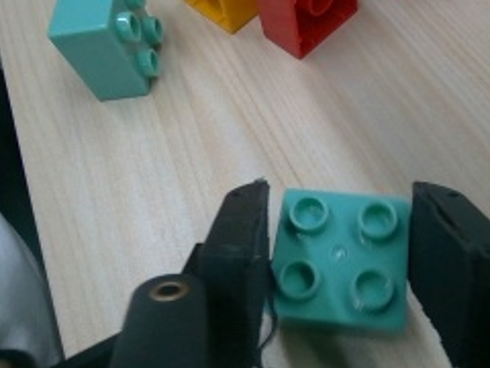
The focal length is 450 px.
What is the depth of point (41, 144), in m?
0.153
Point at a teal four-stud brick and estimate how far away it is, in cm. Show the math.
Position in the image: (341, 260)
Edges: (275, 254), (407, 266)
Size in the image = sqrt((407 - 275)^2 + (266 - 254)^2) = 133 px
Actual size ≈ 2.8 cm
Distance from the camera = focal length * actual size / size in the image = 450 * 2.8 / 133 = 9.5 cm
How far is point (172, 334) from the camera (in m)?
0.059
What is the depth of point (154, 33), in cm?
15.8
